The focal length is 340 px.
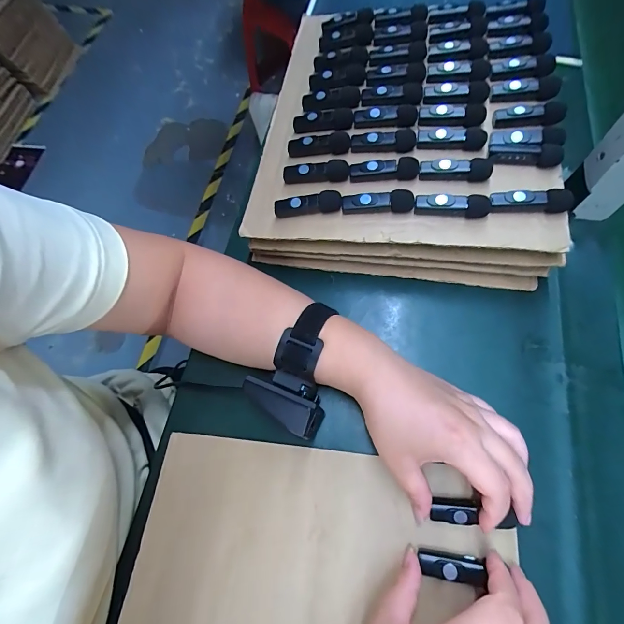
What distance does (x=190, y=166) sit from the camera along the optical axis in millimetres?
1453

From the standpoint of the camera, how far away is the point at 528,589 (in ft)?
0.74

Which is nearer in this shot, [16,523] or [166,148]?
[16,523]

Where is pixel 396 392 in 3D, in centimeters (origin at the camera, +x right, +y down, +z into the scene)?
(6.2, 5.8, 24.8)

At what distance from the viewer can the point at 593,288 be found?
1.036 feet

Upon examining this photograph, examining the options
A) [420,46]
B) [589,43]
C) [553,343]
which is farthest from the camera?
[589,43]

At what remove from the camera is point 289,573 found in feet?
0.92

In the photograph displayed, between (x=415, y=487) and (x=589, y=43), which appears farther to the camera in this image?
(x=589, y=43)

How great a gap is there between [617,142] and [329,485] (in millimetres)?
382

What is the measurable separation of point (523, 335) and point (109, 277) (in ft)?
1.15

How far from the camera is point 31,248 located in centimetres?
21.3

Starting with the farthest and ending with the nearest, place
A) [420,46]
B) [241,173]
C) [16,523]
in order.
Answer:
[241,173]
[420,46]
[16,523]

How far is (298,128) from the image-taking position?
1.210 feet

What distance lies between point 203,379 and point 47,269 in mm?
158

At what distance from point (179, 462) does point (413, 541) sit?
207 mm

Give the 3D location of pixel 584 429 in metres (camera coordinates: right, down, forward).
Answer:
(0.232, 0.100, 0.276)

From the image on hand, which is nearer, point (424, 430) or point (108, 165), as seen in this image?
point (424, 430)

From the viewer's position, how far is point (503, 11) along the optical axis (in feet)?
1.17

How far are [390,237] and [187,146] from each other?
143.6 centimetres

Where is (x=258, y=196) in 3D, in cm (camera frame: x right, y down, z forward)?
(-5.2, -11.8, 34.9)

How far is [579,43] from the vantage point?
0.42 m

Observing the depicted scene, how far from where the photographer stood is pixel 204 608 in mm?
282

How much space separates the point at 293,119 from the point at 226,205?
1020 mm
